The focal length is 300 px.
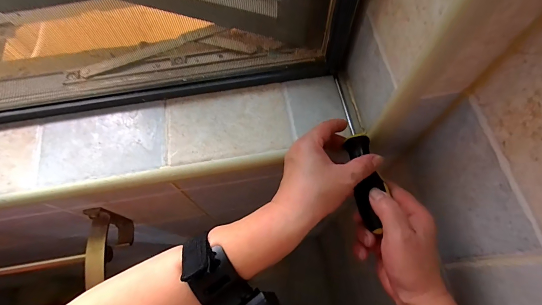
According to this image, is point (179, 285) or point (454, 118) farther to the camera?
point (454, 118)

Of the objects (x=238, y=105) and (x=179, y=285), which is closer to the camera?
(x=179, y=285)

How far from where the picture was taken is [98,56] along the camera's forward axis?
17.45 inches

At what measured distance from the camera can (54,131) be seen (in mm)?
366

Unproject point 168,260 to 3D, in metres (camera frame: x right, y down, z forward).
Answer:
(-0.084, 0.089, 0.245)

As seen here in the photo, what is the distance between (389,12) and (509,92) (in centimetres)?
11.2

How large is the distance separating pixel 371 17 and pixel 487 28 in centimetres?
12.3

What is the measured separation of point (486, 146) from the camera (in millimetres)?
249

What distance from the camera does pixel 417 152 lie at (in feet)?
1.184

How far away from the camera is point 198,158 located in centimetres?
34.9

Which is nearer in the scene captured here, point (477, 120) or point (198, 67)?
point (477, 120)

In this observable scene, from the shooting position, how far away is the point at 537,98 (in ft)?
0.653

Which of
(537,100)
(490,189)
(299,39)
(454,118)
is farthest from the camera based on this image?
(299,39)

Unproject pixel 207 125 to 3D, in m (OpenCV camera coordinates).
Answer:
(-0.077, -0.033, 0.363)

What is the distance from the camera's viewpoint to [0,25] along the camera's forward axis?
0.629 meters

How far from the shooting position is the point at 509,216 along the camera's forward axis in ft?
0.778

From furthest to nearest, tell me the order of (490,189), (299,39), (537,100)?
(299,39)
(490,189)
(537,100)

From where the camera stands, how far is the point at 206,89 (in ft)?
1.242

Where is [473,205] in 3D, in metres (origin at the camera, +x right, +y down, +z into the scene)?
(0.188, 0.050, 0.278)

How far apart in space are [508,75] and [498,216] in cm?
11.4

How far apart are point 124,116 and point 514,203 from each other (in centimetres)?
40.7

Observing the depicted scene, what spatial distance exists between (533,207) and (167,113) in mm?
366

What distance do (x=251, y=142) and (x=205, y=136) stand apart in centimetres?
5.6
